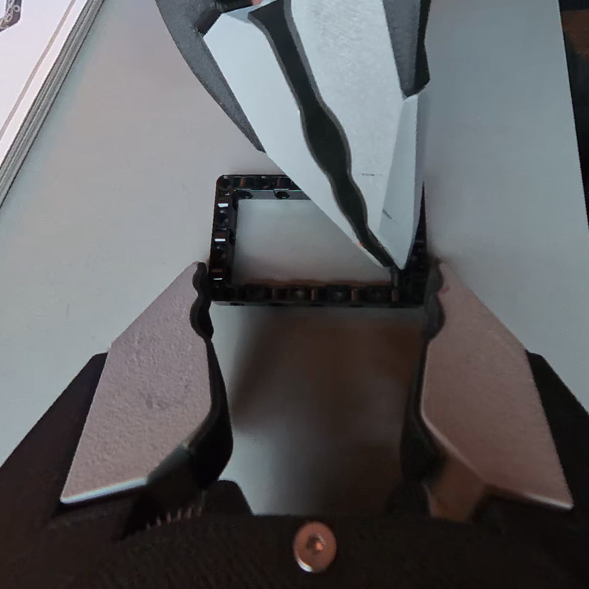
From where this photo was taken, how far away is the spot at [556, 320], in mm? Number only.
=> 137
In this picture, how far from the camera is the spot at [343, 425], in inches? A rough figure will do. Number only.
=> 5
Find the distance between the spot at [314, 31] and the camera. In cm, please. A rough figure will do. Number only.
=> 9
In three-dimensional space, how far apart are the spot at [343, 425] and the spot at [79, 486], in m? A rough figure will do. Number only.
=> 0.09
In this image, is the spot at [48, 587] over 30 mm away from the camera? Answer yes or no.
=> Yes
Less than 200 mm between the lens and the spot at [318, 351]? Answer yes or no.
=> Yes
